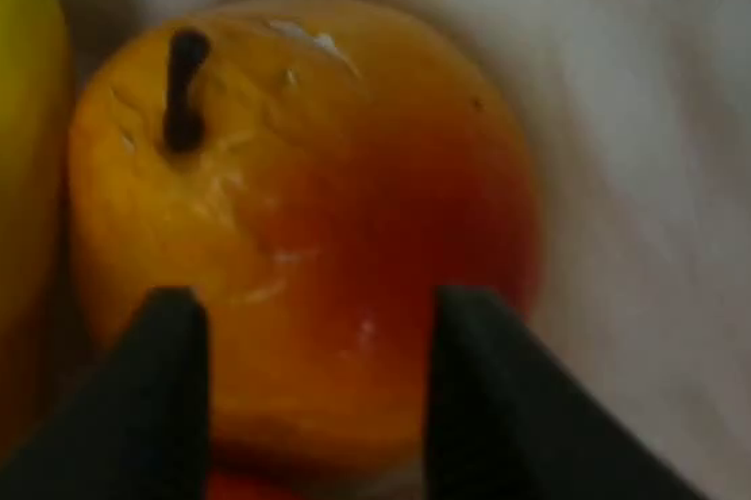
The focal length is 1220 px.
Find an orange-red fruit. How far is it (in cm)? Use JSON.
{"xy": [305, 220], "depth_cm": 16.0}
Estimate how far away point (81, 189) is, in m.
0.173
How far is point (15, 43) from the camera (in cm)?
17.0
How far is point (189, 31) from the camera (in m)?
0.167
